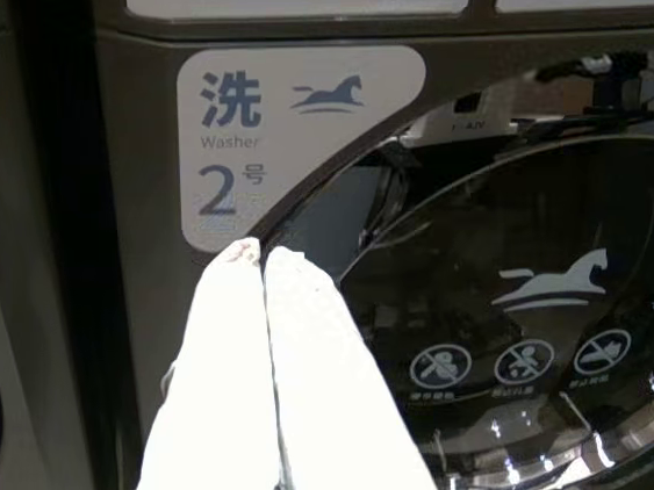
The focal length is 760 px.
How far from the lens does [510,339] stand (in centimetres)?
69.7

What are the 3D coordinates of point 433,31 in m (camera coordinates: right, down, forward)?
(0.059, -0.125, 0.480)

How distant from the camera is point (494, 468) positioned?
0.807 metres

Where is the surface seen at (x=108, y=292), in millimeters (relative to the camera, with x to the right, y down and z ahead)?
(-186, 39, 623)

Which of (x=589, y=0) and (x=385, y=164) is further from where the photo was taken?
(x=385, y=164)

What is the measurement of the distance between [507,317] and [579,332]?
0.078 meters

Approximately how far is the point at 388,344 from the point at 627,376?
258 millimetres

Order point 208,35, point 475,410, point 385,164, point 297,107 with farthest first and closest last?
point 475,410, point 385,164, point 297,107, point 208,35

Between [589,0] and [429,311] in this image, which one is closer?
[589,0]

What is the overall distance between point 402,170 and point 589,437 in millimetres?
423

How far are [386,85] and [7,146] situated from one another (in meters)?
0.251

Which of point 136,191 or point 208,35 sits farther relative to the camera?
point 136,191

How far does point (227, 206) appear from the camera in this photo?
531 mm

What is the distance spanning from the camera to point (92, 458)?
74.2 centimetres

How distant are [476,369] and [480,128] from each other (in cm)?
25.7

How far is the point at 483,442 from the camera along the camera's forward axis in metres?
0.779

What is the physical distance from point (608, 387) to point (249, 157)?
45.7cm

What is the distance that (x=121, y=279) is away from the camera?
0.602 metres

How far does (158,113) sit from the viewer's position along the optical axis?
18.98 inches

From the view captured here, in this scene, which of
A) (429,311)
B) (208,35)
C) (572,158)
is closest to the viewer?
(208,35)

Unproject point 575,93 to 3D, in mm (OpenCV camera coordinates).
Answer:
(157, -97, 541)

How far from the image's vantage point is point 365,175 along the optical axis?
54.1cm

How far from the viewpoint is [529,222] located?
0.620 meters
